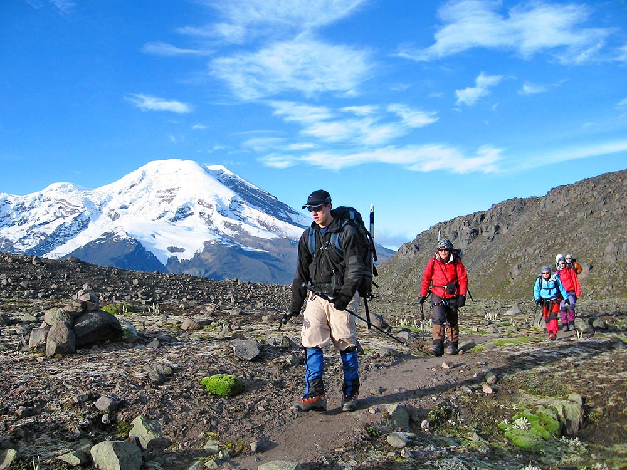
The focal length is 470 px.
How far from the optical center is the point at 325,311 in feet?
24.0

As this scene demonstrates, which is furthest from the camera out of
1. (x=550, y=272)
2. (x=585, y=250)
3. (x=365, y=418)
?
(x=585, y=250)

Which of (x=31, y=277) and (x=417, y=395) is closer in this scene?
(x=417, y=395)

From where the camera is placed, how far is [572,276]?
49.2 ft

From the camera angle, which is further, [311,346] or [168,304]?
[168,304]

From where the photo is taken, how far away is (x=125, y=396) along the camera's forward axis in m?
6.84

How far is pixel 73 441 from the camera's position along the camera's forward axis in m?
5.77

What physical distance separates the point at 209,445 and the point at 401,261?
63.9m

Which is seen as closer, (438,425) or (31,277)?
(438,425)

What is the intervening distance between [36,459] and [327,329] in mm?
4070

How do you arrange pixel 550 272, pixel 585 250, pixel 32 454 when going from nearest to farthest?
1. pixel 32 454
2. pixel 550 272
3. pixel 585 250

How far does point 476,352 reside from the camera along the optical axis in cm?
1105

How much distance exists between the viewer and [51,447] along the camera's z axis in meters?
5.55

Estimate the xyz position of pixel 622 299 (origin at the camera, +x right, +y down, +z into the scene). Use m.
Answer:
(23.18, 4.81, 34.97)

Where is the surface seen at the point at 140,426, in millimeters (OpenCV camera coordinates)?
(-2246, 2491, 6070)

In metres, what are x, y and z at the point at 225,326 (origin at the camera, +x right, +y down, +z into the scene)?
(-2.37, 2.45, 12.55)

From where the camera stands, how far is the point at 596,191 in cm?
5212

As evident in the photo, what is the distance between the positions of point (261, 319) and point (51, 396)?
29.8ft

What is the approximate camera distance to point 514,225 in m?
58.9

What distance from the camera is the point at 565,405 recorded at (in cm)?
761

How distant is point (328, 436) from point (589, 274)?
41.6 m

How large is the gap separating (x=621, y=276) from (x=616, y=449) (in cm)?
3857

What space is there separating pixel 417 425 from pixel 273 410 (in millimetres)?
2191
